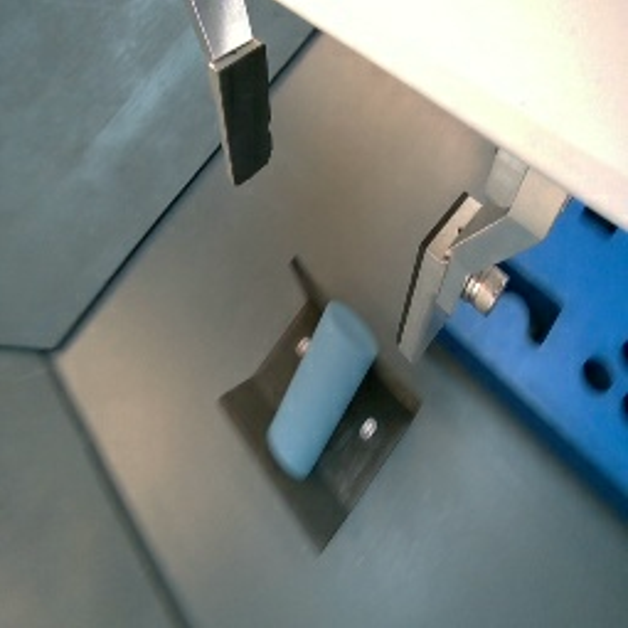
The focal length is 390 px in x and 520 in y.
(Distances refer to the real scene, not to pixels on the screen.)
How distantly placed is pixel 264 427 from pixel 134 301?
180 millimetres

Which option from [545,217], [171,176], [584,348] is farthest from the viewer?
[171,176]

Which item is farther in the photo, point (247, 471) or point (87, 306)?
point (87, 306)

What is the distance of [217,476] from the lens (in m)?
0.335

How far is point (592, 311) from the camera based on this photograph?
26.5 centimetres

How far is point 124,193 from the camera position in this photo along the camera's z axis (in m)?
0.380

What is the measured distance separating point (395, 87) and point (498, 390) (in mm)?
244

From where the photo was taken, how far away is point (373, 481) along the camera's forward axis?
0.312 m

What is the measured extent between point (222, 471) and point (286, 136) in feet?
0.839

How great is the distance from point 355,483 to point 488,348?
12.8 centimetres

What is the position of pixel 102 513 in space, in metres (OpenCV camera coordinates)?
(-0.185, 0.131, 0.330)

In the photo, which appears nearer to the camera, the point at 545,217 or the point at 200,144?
the point at 545,217

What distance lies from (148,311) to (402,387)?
0.259 metres

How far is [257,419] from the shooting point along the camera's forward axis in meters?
0.315

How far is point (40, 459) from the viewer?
0.333 metres

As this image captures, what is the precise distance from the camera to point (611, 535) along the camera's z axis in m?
0.277

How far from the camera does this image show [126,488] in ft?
1.137

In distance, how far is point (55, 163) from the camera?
14.01 inches

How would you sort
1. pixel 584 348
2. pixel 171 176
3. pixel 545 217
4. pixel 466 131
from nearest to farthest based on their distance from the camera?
1. pixel 545 217
2. pixel 584 348
3. pixel 466 131
4. pixel 171 176

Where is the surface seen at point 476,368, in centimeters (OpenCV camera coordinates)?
(12.3, 3.1, 29.4)

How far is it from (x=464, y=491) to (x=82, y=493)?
32.3 centimetres

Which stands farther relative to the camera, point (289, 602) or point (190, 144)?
point (190, 144)

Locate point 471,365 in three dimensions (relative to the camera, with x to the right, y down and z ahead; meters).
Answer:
(0.122, 0.030, 0.299)
